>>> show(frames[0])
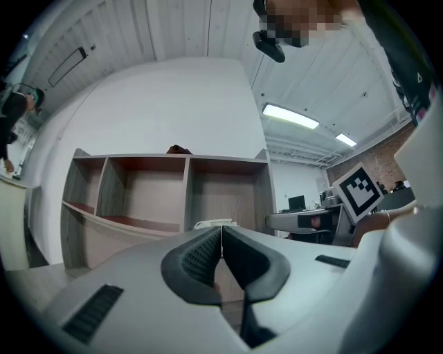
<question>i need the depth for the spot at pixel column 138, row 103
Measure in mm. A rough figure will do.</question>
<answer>roughly 532 millimetres</answer>
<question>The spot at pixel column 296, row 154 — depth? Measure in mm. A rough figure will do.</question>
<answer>roughly 3559 millimetres</answer>
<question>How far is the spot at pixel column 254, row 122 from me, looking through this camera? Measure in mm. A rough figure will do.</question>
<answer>roughly 568 millimetres</answer>
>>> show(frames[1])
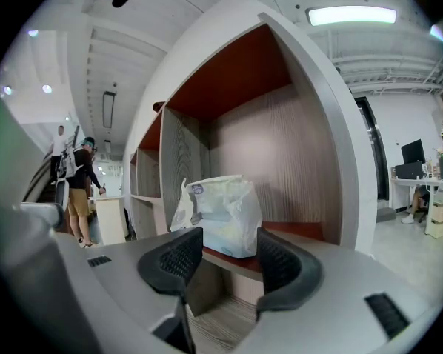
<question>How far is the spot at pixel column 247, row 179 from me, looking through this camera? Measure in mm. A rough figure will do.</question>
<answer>roughly 233 millimetres</answer>
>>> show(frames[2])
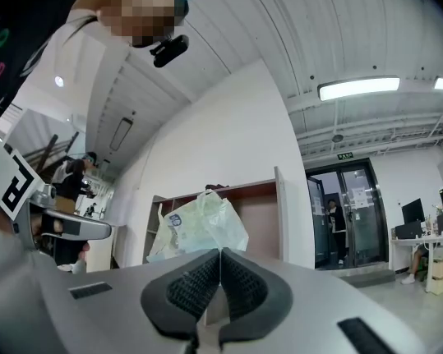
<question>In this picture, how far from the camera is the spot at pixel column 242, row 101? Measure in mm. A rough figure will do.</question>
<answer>roughly 974 millimetres</answer>
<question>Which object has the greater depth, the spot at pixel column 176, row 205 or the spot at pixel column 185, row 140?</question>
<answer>the spot at pixel column 185, row 140</answer>
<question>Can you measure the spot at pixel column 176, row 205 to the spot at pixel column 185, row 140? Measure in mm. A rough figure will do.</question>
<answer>roughly 809 millimetres</answer>
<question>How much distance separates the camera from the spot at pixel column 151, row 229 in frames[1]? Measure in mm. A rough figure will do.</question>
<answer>roughly 702 millimetres</answer>
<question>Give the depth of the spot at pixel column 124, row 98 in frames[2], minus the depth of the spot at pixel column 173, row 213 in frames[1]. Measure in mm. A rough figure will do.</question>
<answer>1429 millimetres</answer>
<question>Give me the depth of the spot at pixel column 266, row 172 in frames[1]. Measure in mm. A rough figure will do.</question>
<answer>roughly 207 millimetres</answer>
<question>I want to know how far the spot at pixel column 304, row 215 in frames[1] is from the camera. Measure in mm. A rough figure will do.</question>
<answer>roughly 161 millimetres</answer>
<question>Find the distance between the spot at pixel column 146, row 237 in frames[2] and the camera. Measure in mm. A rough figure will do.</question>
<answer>roughly 781 millimetres</answer>
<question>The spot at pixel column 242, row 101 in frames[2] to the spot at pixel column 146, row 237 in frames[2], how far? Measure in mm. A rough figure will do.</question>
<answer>roughly 1323 millimetres</answer>
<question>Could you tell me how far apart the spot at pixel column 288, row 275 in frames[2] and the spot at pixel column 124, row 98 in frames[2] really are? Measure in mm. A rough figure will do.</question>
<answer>roughly 2744 millimetres</answer>
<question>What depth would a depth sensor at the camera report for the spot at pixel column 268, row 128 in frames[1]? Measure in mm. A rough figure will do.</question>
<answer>roughly 202 millimetres</answer>
